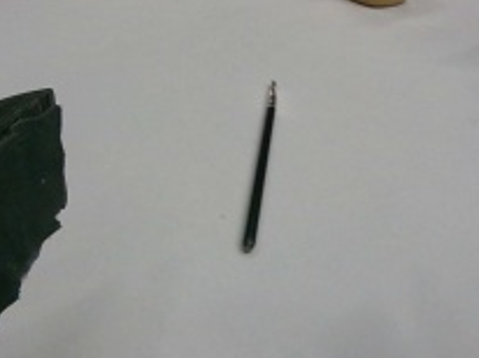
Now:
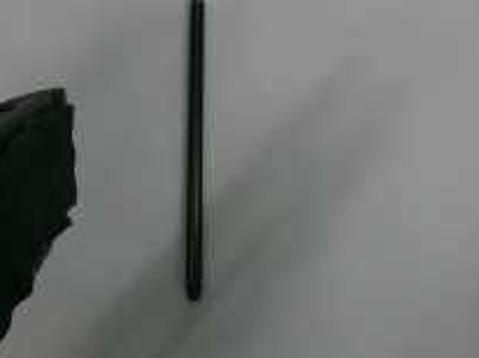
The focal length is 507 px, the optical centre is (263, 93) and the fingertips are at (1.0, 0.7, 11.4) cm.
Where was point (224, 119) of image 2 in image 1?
[287, 159]
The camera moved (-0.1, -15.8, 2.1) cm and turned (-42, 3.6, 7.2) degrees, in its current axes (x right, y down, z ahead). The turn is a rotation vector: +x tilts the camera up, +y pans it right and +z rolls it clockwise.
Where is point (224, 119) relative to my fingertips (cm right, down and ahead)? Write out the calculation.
Match in image 1: (287, 159)
Lens distortion: small
With the camera's turn undone = (287, 159) rotated by (42, -3.6, -7.2) degrees = (237, -258)
Shift in y = -258 − 119 = -377 px
Pixels from centre = -258 − 93 = -351 px
Depth = (focal length × move down − pixels from centre × move ahead) ÷ shift = (507 × (-15.8) − (-351) × 2.1) ÷ (-377) = (-8010.6 − (-737.1)) ÷ (-377) = -7273.5 ÷ (-377) = 19.3 cm
Right of the camera = (x − centre x) × depth ÷ focal length = (224 − 263) × 19.3 ÷ 507 = -1.5 cm
Down from the camera = (y − centre y) × depth ÷ focal length = (119 − 93) × 19.3 ÷ 507 = 1.0 cm
From the fingertips = (right, down, depth) − fingertips = (-1.5, 1.0, 19.3) − (1.0, 0.7, 11.4) = (-2.5, 0.3, 7.9) cm
Is that point where the fingertips would close? no
